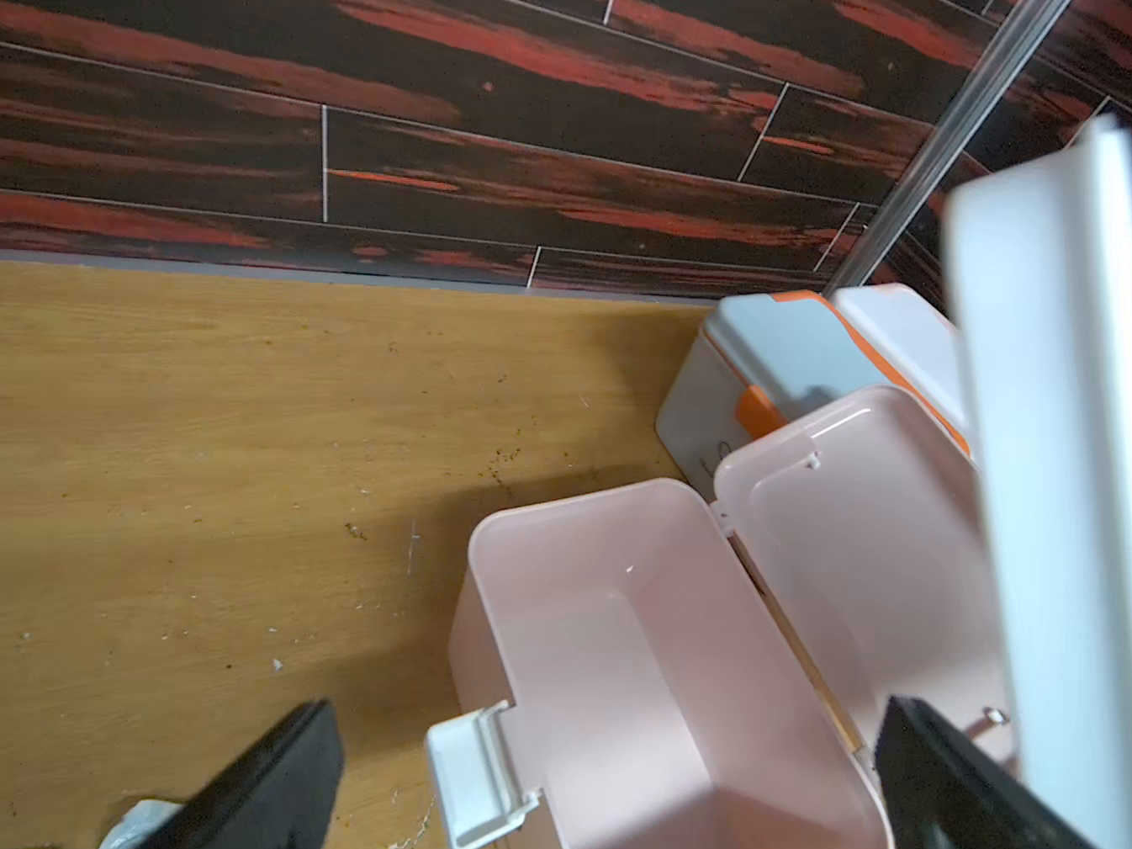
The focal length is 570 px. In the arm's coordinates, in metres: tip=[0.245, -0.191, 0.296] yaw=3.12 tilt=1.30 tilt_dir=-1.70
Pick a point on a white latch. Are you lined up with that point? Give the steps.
White latch: at (478, 772)
Spot straight below the gripper: below the picture
Offset right in the picture ≈ 0.011 m
Offset up in the picture ≈ 0.042 m
Picture right, in the arm's axes = (cos(yaw), sin(yaw)) = (cos(3.12), sin(3.12)) = (-1.000, 0.022)
Picture up, in the arm's axes = (-sin(yaw), cos(yaw)) = (-0.022, -1.000)
Move = offset right * picture right + offset up * picture up = 0.011 * (-1.000, 0.022) + 0.042 * (-0.022, -1.000) = (-0.012, -0.042) m
Goal = tip + move = (0.245, -0.191) + (-0.012, -0.042) = (0.233, -0.233) m
Length of the move = sqrt((-0.012)^2 + (-0.042)^2) = 0.044 m
Lined up (within 0.02 m)? 0.044 >= 0.02, so no
